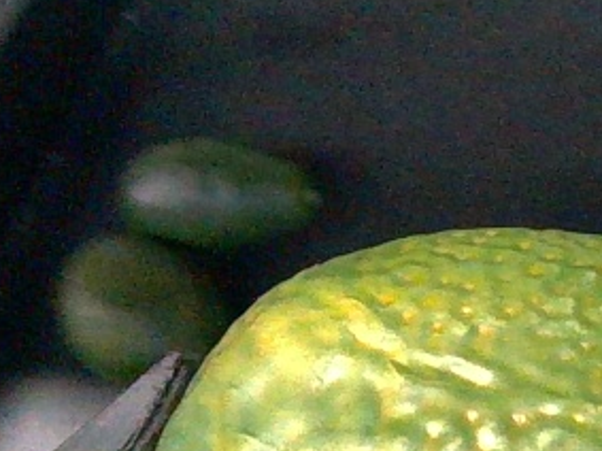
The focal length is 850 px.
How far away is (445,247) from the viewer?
88mm

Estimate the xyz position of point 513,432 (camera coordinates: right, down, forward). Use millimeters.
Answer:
(18, 18, 72)

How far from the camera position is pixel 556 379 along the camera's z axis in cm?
7.4

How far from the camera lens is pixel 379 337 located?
7.9cm

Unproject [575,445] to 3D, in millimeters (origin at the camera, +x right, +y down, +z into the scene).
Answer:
(23, 19, 71)

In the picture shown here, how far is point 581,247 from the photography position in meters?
0.087

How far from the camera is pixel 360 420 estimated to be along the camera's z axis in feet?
0.246

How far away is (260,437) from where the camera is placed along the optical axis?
77 millimetres

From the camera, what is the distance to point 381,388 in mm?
76

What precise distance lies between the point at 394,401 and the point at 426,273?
0.049 ft

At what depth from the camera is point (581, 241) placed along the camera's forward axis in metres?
0.088

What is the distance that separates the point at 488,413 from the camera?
0.073m

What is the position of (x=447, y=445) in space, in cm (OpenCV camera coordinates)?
(1.3, 1.9, 7.2)

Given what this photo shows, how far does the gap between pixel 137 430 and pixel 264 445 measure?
0.020 meters
